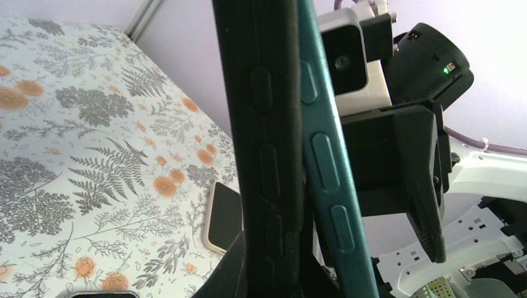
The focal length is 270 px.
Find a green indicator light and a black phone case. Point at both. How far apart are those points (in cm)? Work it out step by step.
Green indicator light: at (446, 69), depth ≈ 20.8 cm
Black phone case: at (267, 124), depth ≈ 4.6 cm
Gap in the image plane ≈ 15.3 cm
Depth gap = 20.8 - 4.6 = 16.2 cm
Total distance = √(gap in the image plane² + depth gap²) = √(15.3² + 16.2²) = 22.3 cm
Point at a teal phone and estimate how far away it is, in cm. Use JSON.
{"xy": [323, 155], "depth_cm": 5.7}
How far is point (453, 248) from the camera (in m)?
0.40
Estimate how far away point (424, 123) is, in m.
0.14
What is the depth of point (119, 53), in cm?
60.8
